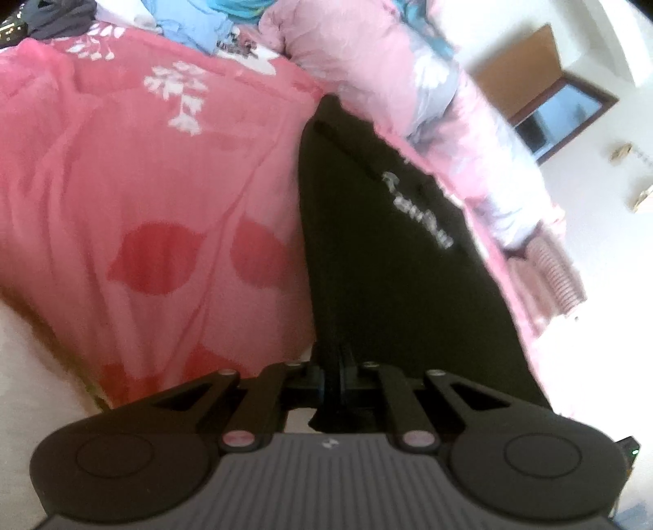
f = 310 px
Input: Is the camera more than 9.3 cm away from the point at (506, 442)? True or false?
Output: false
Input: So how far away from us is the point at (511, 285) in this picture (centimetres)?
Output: Estimated at 73 cm.
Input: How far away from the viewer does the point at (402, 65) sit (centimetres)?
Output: It's 51 cm away.
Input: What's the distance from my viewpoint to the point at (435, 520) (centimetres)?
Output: It's roughly 4 cm from the lens.
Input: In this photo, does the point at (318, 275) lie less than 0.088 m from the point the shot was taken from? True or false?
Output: false
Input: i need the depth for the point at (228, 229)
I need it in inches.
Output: I'd say 7 in.
